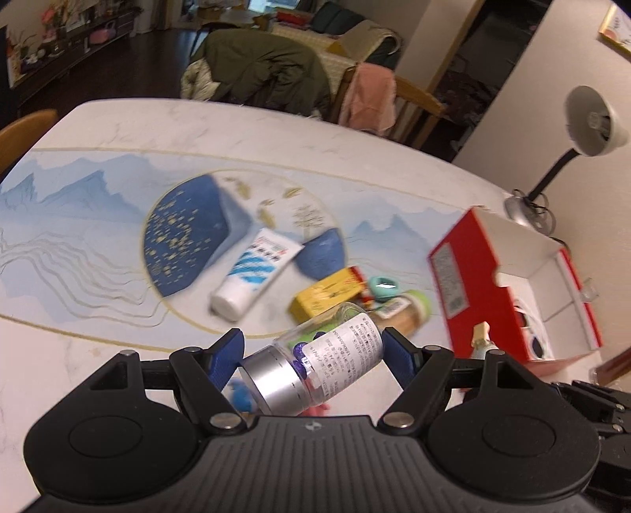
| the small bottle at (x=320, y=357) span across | 38 mm. |
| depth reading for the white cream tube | 319 mm. |
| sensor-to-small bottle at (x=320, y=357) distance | 128 mm. |
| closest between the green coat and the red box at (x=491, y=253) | The red box. |
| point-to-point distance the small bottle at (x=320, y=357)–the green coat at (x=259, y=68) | 1213 mm. |
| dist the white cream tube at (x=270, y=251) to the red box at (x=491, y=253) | 255 mm. |
